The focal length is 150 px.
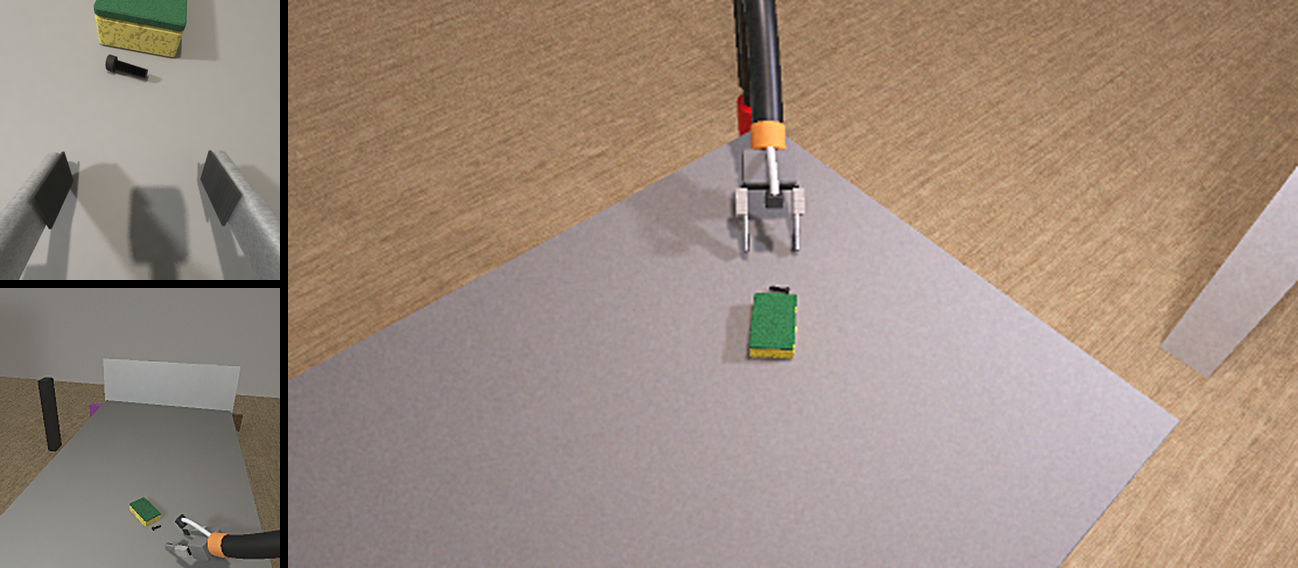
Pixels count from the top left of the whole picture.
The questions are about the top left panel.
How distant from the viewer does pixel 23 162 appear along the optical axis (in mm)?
101

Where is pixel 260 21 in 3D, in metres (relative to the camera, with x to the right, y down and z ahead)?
(0.145, -0.143, 0.185)

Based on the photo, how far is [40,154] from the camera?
0.10 m

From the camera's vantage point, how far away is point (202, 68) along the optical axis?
0.483ft

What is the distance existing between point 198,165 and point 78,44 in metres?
0.15

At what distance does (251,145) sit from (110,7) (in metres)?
0.15

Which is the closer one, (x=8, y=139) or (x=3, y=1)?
(x=8, y=139)

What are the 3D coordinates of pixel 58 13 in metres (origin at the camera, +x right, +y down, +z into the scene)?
(-0.083, -0.128, 0.156)

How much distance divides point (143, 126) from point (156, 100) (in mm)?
27

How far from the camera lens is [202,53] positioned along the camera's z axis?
0.509 ft

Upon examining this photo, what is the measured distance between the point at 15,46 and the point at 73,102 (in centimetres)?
8.0

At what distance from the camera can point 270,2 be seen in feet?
0.67

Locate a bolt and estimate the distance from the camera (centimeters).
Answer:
[124,67], 12.7 centimeters

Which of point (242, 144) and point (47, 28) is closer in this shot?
point (242, 144)

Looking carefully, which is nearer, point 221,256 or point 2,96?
point 221,256

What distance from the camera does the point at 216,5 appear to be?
0.620 ft

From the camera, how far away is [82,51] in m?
0.14

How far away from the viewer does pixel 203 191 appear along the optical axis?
10.5cm
